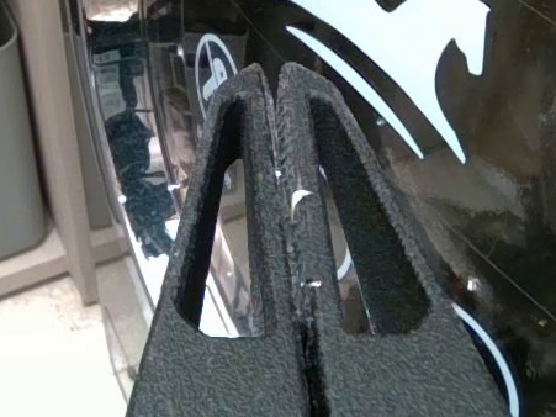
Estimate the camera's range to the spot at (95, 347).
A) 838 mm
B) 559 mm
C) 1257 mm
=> A) 838 mm
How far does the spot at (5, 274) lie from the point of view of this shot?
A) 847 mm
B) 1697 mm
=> A) 847 mm
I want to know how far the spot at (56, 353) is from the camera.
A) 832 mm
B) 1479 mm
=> A) 832 mm
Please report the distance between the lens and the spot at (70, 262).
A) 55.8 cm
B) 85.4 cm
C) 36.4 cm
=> B) 85.4 cm
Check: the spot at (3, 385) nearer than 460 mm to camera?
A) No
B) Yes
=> A) No
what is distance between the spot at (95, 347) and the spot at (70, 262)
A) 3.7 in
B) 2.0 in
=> A) 3.7 in
